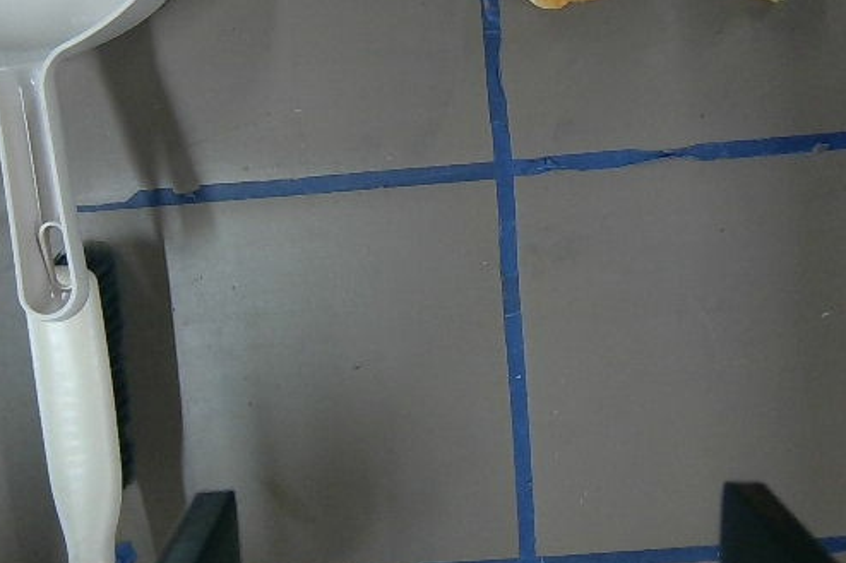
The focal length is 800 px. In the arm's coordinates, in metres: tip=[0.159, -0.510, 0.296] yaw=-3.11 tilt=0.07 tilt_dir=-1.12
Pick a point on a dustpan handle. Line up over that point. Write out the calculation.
Dustpan handle: at (24, 94)
Where the gripper would land: (452, 294)
Offset right in the picture ~ -0.210 m
Offset up in the picture ~ 0.114 m
Picture right, in the arm's axes = (cos(yaw), sin(yaw)) = (cos(-3.11), sin(-3.11)) = (-1.000, -0.032)
Picture up, in the arm's axes = (-sin(yaw), cos(yaw)) = (0.032, -1.000)
Move = offset right * picture right + offset up * picture up = -0.210 * (-1.000, -0.032) + 0.114 * (0.032, -1.000) = (0.214, -0.107) m
New position = tip + move = (0.159, -0.510) + (0.214, -0.107) = (0.373, -0.617) m
Length of the move = sqrt(0.214**2 + (-0.107)**2) = 0.239 m
Already lined up (within 0.02 m)? 0.239 >= 0.02, so no
